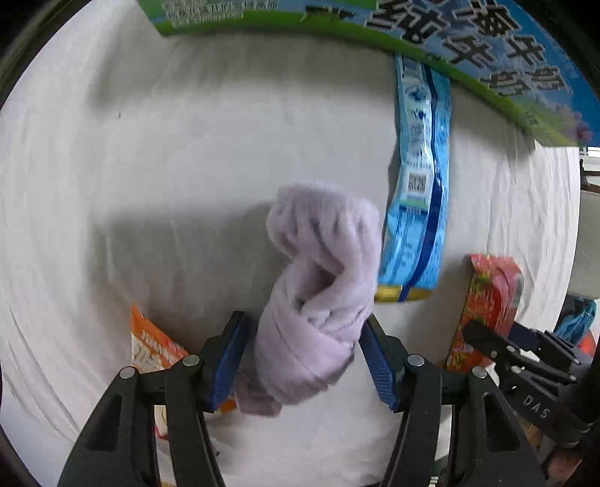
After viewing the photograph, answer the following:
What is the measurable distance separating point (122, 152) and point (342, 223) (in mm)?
123

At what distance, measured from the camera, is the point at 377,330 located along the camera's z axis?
0.091 meters

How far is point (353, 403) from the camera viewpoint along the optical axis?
0.146 meters

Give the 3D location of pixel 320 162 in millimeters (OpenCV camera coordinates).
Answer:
(9, -45, 109)

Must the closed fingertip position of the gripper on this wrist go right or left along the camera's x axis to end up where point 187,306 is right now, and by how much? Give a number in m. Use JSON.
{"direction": "left", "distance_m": 0.063}

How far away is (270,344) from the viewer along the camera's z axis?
0.288 feet

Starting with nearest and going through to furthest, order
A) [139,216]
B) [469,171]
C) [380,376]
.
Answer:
[380,376] → [139,216] → [469,171]

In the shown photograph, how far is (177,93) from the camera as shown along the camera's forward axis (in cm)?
8.9

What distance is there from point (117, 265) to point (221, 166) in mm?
84

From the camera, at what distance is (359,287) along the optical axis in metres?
0.080

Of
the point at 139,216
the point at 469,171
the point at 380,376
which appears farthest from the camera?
the point at 469,171

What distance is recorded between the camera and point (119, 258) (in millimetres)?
102

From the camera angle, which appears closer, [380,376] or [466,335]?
[380,376]

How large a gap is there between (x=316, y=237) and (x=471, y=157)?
0.135 m

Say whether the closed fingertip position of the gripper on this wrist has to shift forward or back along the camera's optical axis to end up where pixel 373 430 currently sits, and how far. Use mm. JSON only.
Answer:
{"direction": "forward", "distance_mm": 31}

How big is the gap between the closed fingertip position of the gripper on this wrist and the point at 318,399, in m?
0.072

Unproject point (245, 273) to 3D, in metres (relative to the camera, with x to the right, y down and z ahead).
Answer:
(-0.029, 0.011, 0.115)

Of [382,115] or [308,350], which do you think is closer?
[308,350]

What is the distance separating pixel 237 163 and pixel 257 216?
2.8 cm

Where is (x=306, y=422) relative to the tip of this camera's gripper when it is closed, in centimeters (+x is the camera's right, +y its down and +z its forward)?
(0.3, 9.8, 1.3)

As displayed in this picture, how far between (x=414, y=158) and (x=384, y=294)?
0.257 feet

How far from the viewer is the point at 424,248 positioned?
11.7cm

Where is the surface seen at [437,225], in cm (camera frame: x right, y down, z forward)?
(7.8, -1.6, 11.5)

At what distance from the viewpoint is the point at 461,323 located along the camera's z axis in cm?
14.2

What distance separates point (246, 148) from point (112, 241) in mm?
94

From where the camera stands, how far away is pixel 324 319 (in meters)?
0.084

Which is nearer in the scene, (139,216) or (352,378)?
(139,216)
